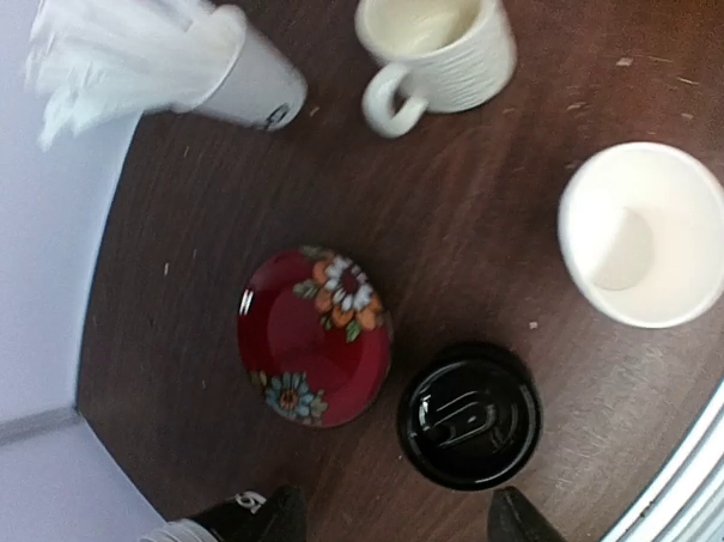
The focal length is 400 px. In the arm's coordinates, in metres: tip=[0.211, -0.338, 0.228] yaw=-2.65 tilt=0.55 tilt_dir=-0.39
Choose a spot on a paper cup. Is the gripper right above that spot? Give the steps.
Paper cup: at (648, 226)
Spot straight below the gripper: (490, 381)
Offset right in the picture ≈ 0.110 m
Offset up in the picture ≈ 0.103 m
Picture right, in the arm's axes = (cos(yaw), sin(yaw)) = (cos(-2.65), sin(-2.65)) = (-0.882, -0.472)
Picture up, in the arm's axes = (-sin(yaw), cos(yaw)) = (0.472, -0.882)
Move = offset right · picture right + offset up · picture up = 0.110 · (-0.882, -0.472) + 0.103 · (0.472, -0.882) = (-0.048, -0.143) m
New position = tip + move = (0.211, -0.338) + (-0.048, -0.143) = (0.163, -0.481) m
Distance to move = √((-0.048)² + (-0.143)²) = 0.151 m
Lined up (within 0.02 m)? 0.151 ≥ 0.02, so no
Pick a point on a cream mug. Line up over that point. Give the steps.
Cream mug: at (445, 53)
Spot straight below the gripper: (490, 381)
Offset right in the picture ≈ -0.018 m
Offset up in the picture ≈ 0.203 m
Picture right, in the arm's axes = (cos(yaw), sin(yaw)) = (cos(-2.65), sin(-2.65)) = (-0.882, -0.472)
Picture up, in the arm's axes = (-sin(yaw), cos(yaw)) = (0.472, -0.882)
Move = offset right · picture right + offset up · picture up = -0.018 · (-0.882, -0.472) + 0.203 · (0.472, -0.882) = (0.112, -0.171) m
New position = tip + move = (0.211, -0.338) + (0.112, -0.171) = (0.323, -0.509) m
Distance to move = √(0.112² + (-0.171)²) = 0.204 m
Lined up before the move (within 0.02 m)? 0.204 ≥ 0.02, so no
